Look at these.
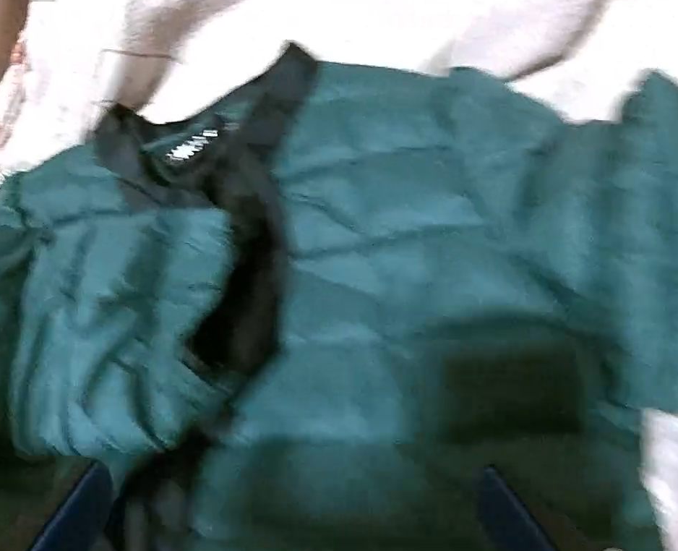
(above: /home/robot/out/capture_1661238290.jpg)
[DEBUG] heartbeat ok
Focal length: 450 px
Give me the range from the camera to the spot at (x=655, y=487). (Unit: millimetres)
152 millimeters.
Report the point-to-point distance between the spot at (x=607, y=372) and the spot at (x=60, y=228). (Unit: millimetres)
324 millimeters.
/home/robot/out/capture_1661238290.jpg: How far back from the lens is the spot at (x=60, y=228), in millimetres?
255 millimeters.
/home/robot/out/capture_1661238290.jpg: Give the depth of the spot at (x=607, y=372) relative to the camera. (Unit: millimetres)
164 millimeters.
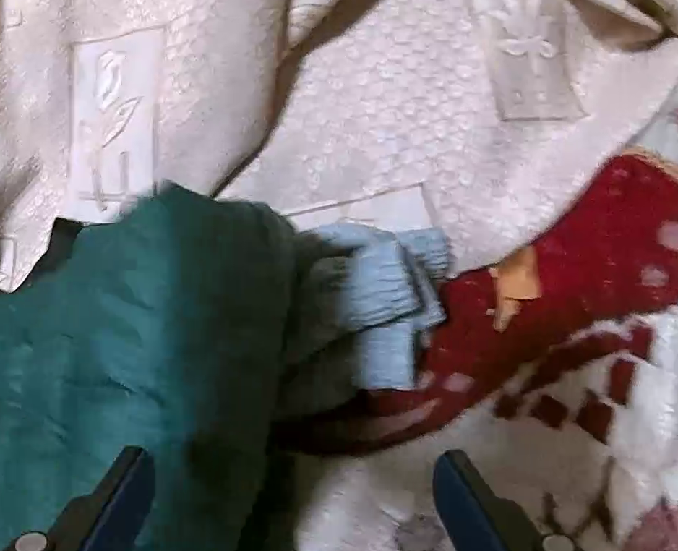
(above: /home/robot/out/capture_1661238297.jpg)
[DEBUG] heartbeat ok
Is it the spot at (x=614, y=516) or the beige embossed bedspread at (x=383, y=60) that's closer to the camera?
The spot at (x=614, y=516).
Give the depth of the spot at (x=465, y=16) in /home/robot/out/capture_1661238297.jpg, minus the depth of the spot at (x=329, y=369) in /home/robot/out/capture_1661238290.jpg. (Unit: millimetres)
65 millimeters.
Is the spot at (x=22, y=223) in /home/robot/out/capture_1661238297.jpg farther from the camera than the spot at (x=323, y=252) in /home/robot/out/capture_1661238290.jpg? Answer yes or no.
Yes.
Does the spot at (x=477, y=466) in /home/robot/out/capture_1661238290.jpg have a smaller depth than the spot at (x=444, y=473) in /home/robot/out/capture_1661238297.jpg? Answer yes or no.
No.
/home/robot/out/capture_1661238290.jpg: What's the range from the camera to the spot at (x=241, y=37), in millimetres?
303 millimeters.
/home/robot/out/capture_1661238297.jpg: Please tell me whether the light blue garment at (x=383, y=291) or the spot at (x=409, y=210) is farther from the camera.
The spot at (x=409, y=210).
